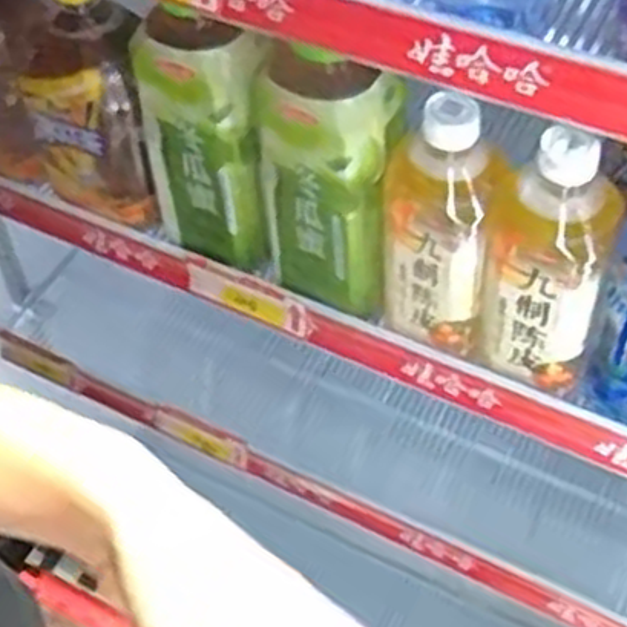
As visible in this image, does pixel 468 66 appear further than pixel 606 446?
No

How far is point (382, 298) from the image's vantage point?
0.67 m

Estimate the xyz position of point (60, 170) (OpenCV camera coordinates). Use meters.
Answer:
(-0.178, -0.101, 0.728)

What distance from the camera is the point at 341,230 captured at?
630 mm

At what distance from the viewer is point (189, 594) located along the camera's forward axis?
0.35 metres

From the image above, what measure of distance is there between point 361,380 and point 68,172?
349mm

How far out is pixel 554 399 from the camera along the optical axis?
2.107 ft

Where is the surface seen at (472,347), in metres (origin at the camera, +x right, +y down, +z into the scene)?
(0.099, 0.020, 0.655)

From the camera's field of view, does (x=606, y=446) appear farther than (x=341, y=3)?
Yes

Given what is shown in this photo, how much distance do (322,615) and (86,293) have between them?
73.0 centimetres

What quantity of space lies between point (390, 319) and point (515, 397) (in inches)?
3.60

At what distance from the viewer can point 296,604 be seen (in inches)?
14.21

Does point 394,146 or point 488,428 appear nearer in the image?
point 394,146

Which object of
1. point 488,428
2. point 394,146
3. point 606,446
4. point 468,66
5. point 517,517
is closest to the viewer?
point 468,66

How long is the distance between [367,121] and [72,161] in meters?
0.25

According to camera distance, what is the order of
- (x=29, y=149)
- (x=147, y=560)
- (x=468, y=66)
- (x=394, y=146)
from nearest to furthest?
(x=147, y=560)
(x=468, y=66)
(x=394, y=146)
(x=29, y=149)

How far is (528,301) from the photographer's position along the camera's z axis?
0.59 meters

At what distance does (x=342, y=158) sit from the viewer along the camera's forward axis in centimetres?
58.2

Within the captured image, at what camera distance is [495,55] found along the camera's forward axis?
457 mm

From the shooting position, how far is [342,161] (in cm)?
58.2

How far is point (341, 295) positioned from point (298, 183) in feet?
0.32

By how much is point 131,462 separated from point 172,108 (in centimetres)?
30.3

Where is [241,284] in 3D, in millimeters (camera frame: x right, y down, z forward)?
(-49, -21, 714)
